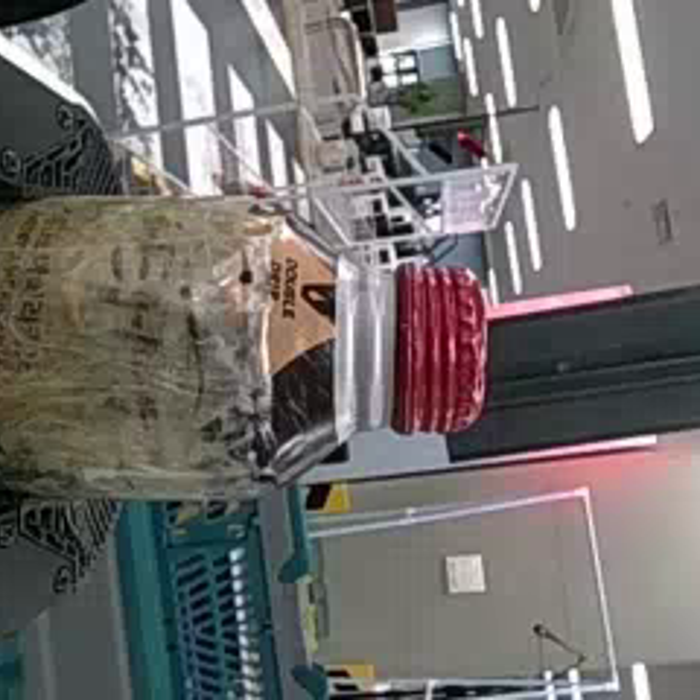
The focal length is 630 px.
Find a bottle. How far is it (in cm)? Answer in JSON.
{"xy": [91, 345], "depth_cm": 12.2}
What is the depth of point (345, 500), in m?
2.27
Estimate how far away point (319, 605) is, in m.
2.13
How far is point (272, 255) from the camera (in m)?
0.13
